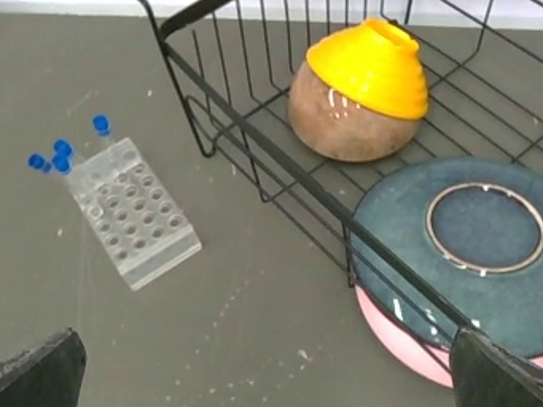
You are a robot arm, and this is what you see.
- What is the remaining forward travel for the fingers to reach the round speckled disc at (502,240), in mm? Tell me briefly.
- Close to 240 millimeters.
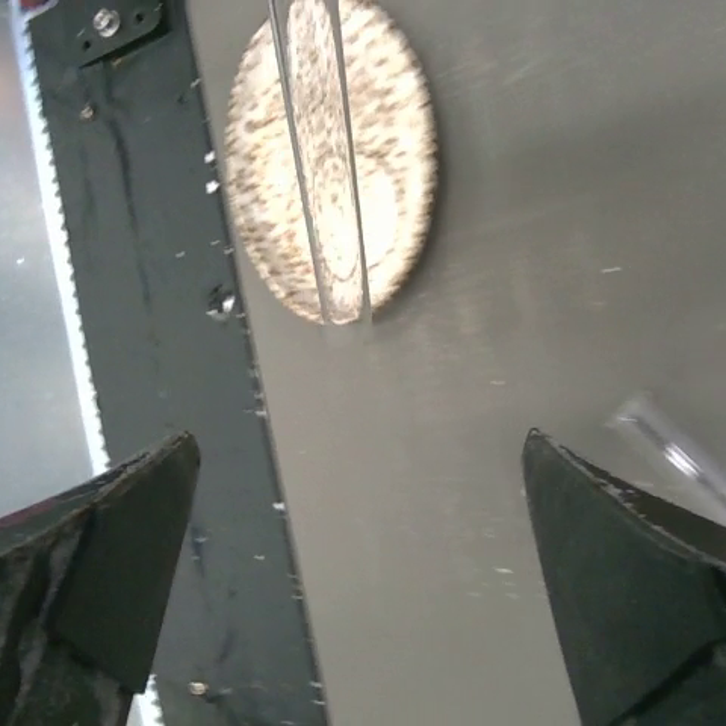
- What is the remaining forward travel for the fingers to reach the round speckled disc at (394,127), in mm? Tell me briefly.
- Close to 201 millimeters.
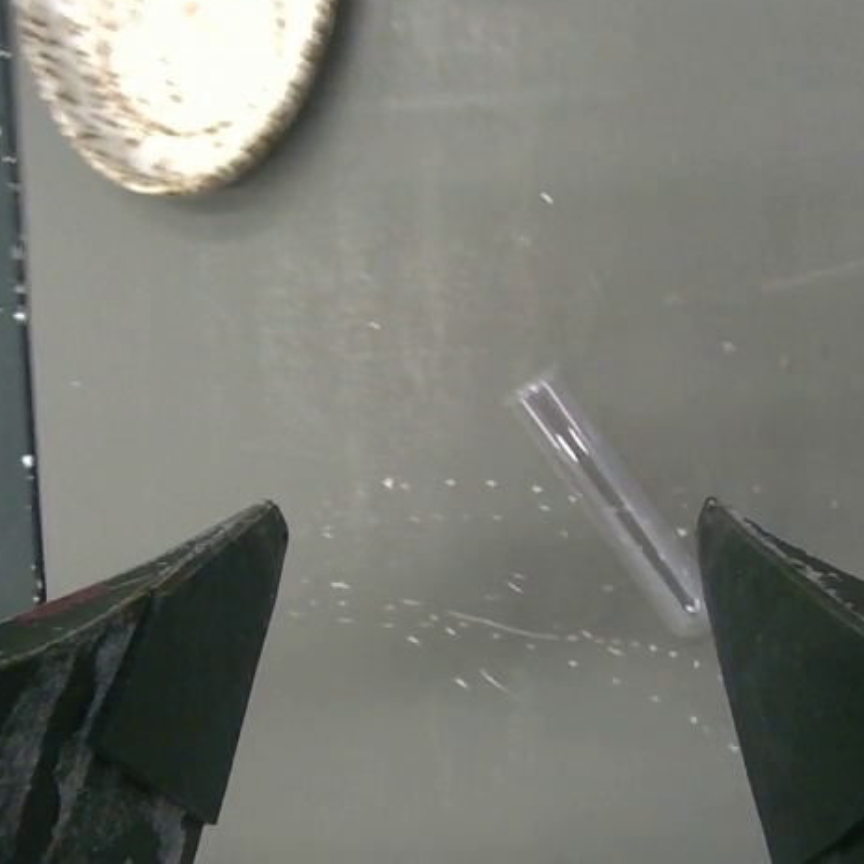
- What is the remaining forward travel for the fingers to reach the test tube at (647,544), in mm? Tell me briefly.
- Close to 49 millimeters.
